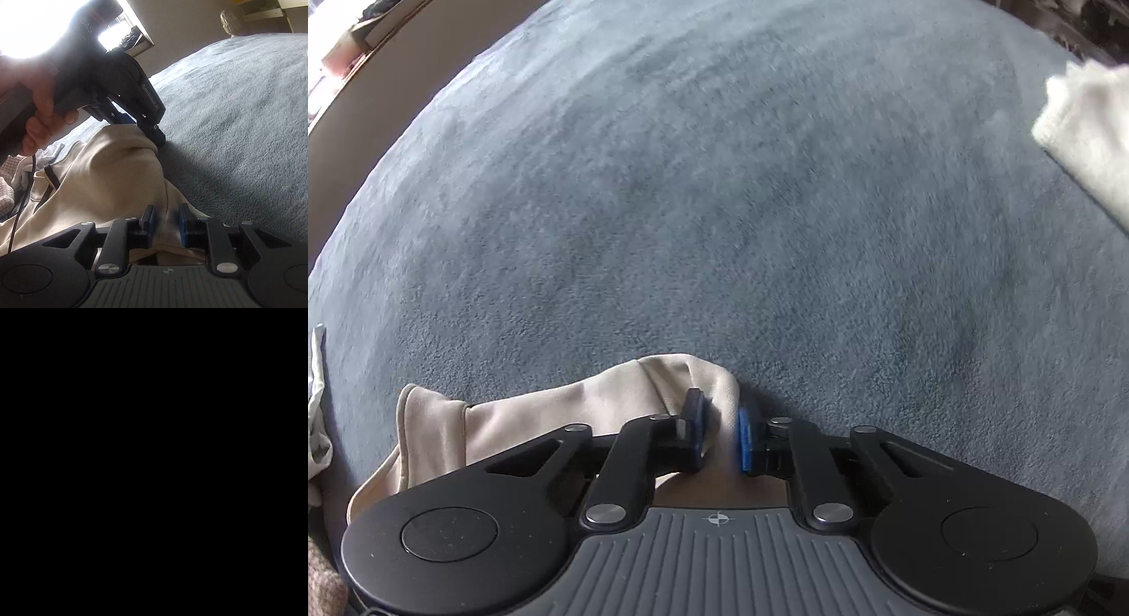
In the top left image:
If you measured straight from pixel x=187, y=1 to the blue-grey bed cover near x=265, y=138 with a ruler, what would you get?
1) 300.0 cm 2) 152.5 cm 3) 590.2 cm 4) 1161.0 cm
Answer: 2
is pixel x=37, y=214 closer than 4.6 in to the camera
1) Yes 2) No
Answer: 2
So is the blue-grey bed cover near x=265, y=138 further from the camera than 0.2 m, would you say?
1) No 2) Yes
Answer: 1
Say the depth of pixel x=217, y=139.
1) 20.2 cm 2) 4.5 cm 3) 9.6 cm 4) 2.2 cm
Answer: 1
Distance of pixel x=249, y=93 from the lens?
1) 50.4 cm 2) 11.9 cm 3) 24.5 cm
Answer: 3
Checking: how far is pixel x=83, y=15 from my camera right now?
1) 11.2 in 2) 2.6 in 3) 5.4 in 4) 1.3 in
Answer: 3
